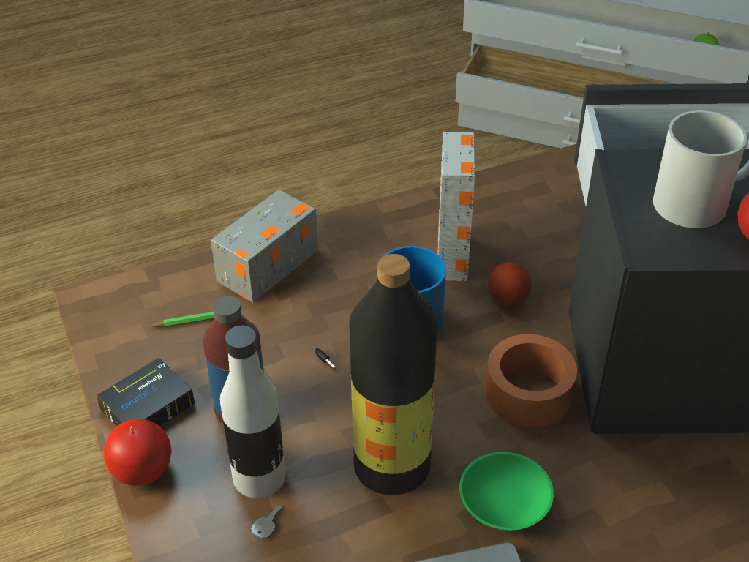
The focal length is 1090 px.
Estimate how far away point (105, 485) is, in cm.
221.6
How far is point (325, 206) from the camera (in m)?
2.844
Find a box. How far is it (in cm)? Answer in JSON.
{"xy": [456, 203], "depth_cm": 137.1}
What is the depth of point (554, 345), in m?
1.314
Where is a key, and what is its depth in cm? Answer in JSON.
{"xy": [265, 525], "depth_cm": 118.7}
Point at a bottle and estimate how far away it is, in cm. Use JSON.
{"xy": [393, 381], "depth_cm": 108.4}
